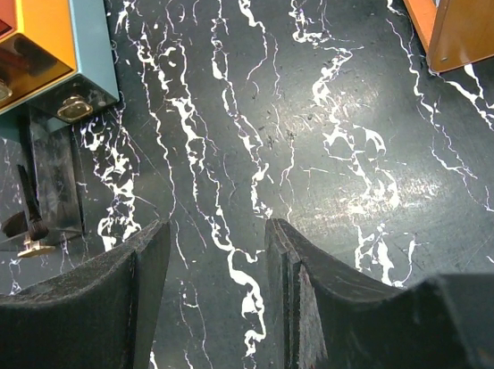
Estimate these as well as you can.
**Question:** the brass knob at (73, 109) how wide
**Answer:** 1.1 in

